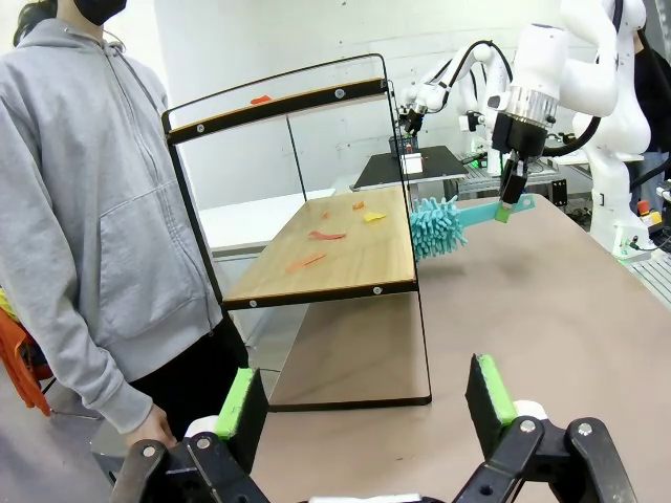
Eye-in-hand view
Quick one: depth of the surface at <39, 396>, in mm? Looks like 1317 mm.
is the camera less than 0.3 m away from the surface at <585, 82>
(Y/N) N.
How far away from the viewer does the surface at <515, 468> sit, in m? Estimated at 0.075 m.
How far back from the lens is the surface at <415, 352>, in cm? Maybe 49.7 cm.
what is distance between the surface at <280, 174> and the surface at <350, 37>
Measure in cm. The distance is about 146.5 cm.
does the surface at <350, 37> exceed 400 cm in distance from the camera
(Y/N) N.
